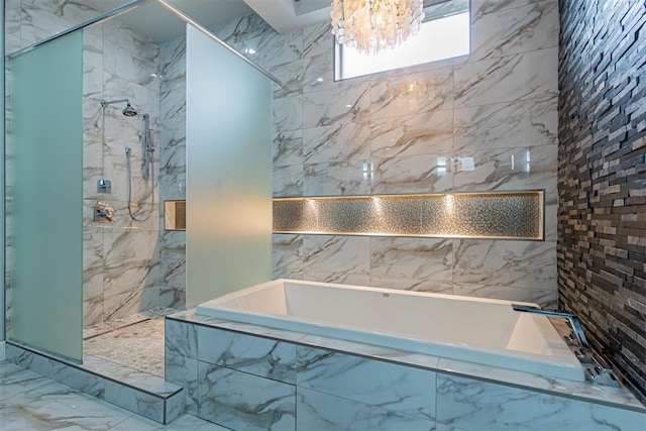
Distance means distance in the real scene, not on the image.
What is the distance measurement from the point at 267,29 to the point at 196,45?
1155 mm

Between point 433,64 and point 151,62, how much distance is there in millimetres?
2888

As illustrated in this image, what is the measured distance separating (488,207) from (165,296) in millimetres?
3211

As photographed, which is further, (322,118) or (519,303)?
(322,118)

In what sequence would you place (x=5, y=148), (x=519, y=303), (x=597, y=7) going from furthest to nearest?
(x=5, y=148)
(x=519, y=303)
(x=597, y=7)

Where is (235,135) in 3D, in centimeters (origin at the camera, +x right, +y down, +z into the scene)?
(-61, -56, 233)

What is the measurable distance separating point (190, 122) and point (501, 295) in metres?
2.26

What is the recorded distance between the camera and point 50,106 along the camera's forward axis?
2.16 meters

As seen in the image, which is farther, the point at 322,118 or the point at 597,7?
the point at 322,118

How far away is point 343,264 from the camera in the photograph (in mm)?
2652

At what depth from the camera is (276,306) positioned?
2471 mm

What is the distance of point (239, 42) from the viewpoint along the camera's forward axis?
10.1ft

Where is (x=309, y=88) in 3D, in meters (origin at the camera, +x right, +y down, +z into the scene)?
(-0.11, -1.06, 2.76)

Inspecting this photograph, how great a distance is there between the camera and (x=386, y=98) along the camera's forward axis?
2.48 meters

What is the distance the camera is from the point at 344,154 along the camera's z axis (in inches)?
103

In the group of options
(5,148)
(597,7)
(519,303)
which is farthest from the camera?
(5,148)

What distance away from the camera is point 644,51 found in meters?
1.07

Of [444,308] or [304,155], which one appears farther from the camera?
[304,155]

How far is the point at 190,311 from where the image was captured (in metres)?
1.89

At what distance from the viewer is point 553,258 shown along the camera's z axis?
81.1 inches

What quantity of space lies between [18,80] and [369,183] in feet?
8.63

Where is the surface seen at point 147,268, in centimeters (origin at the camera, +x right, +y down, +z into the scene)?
(-181, 55, 341)

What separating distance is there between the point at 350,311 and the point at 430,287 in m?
0.60
